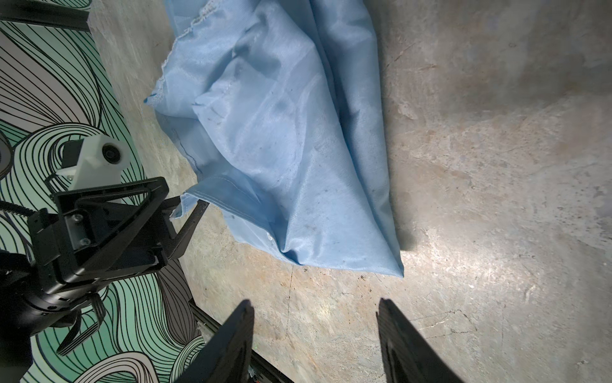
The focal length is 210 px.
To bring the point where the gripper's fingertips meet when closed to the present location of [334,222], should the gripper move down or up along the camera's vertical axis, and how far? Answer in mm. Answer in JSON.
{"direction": "up", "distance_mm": 26}

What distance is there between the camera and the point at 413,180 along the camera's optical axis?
0.160m

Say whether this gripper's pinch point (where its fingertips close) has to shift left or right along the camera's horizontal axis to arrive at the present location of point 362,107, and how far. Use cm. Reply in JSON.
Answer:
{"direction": "right", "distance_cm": 3.4}

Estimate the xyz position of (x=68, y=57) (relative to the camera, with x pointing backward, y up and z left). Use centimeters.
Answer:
(-48.4, 27.6, 55.3)

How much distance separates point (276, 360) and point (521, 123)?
1.618 feet

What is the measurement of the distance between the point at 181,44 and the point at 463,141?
0.192 m

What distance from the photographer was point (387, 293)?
20.6 centimetres

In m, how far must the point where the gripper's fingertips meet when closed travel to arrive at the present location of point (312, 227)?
0.080

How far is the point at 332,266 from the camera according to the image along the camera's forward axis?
0.633 feet

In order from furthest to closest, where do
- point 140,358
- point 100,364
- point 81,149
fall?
point 140,358, point 100,364, point 81,149

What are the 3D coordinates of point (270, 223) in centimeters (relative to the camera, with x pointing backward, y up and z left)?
(-20.1, -3.1, 4.1)

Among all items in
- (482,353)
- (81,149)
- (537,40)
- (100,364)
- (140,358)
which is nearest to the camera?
(537,40)

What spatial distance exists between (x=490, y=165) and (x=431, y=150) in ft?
0.109

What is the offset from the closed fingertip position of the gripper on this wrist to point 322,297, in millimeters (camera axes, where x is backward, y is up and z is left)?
(-174, -77, -12)

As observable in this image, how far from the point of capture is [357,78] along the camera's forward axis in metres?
0.141

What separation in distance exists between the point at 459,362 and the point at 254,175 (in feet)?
0.759

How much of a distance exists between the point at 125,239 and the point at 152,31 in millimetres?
304

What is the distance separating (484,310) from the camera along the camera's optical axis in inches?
6.21

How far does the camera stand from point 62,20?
0.465 meters

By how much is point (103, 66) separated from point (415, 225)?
76.2cm

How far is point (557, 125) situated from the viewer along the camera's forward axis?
0.109 metres

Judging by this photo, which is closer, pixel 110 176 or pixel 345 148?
pixel 345 148

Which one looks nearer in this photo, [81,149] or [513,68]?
[513,68]

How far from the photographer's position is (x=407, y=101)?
0.146 m

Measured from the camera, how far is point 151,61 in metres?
0.345

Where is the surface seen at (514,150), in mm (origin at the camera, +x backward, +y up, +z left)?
(-121, 20, -113)

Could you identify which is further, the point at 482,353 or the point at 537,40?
the point at 482,353
